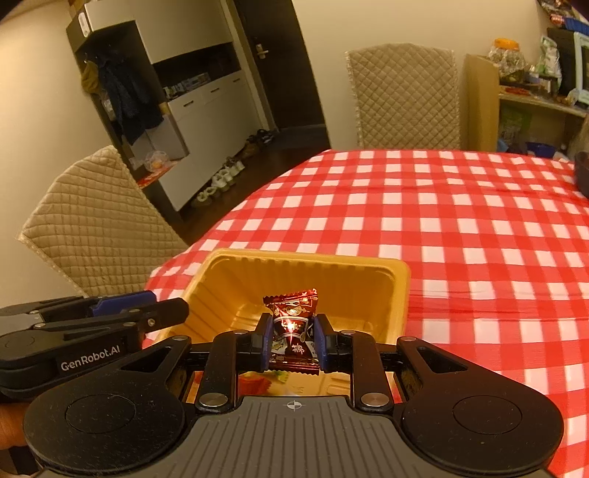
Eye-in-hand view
The spot at (x=196, y=36) closer than the yellow plastic tray at (x=399, y=294)?
no
Is it the spot at (x=250, y=186) or the spot at (x=252, y=131) that's closer to the camera?
the spot at (x=250, y=186)
Quick one: depth of the dark-red wrapped candy at (x=292, y=325)?
13.6 centimetres
Depth to the spot at (x=405, y=157), please.
48.6 centimetres
Not the pixel distance, the real one: how far is the dark-red wrapped candy at (x=292, y=325) from the yellow plastic tray at (x=399, y=294)?
11.1 centimetres
How much distance separates the camera from the spot at (x=348, y=153)?
54.5 centimetres
